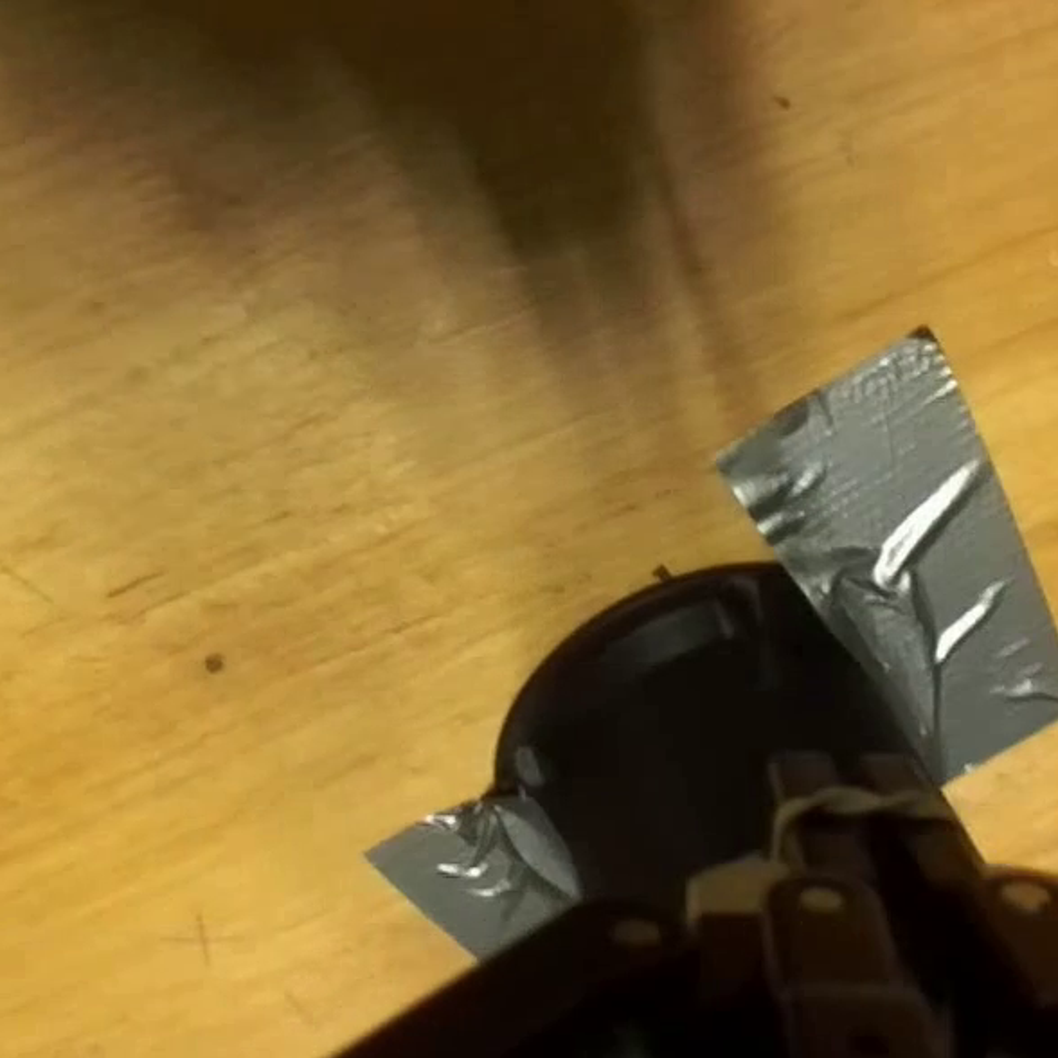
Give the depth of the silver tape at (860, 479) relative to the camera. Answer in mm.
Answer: ~273 millimeters
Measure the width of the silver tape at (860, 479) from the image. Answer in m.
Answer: ~0.045 meters
